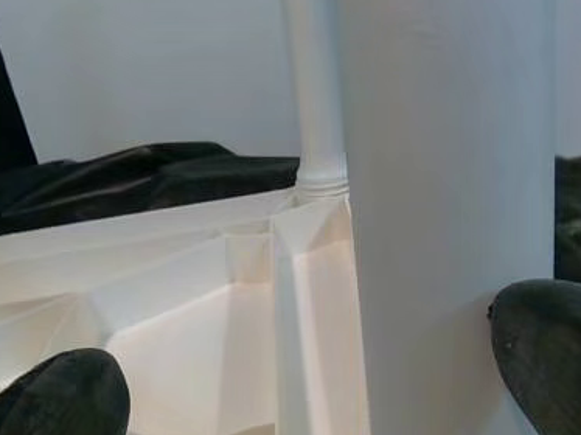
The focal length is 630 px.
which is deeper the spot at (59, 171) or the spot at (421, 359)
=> The spot at (59, 171).
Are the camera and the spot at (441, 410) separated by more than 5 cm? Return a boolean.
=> True
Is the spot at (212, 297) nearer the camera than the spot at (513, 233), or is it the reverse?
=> The spot at (513, 233).
